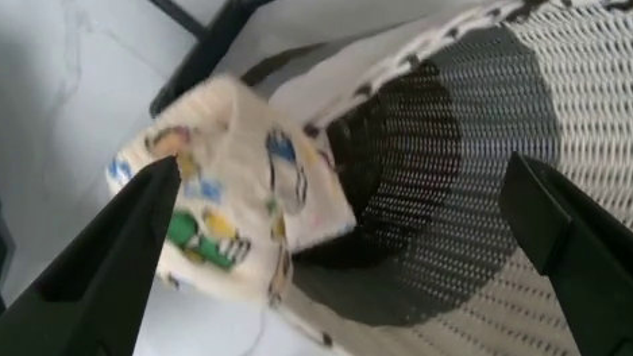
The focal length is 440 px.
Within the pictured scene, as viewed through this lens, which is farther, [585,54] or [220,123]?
[585,54]

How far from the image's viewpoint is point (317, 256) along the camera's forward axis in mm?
631

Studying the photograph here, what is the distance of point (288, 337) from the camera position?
786 mm

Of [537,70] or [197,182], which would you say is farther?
[537,70]

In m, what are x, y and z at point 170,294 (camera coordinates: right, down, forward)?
(-0.221, 0.177, 0.661)

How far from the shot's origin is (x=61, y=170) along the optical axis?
1.860 feet

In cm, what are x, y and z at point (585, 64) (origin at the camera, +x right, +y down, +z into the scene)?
(28.9, -12.3, 47.3)

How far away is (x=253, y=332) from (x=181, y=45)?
18.84 inches

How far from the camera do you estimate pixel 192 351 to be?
0.70 m

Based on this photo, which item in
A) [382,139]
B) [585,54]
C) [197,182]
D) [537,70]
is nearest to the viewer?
[197,182]

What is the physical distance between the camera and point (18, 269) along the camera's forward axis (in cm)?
56.1

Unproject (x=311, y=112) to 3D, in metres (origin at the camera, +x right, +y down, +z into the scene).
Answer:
(-0.003, -0.036, 0.241)

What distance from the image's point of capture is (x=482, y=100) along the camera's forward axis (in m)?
0.63

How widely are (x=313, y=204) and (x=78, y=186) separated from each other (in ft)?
1.61

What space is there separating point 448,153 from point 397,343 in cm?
39.5

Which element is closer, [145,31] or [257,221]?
[257,221]

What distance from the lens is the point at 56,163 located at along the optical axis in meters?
0.56

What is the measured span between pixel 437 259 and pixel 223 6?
46.6cm

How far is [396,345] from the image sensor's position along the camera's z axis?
1.287ft

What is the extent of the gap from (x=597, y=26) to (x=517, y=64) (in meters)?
0.12

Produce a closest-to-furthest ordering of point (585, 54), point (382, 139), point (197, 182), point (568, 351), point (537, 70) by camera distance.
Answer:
point (197, 182) < point (568, 351) < point (585, 54) < point (537, 70) < point (382, 139)

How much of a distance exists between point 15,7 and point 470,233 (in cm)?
64.5

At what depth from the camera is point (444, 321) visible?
18.36 inches
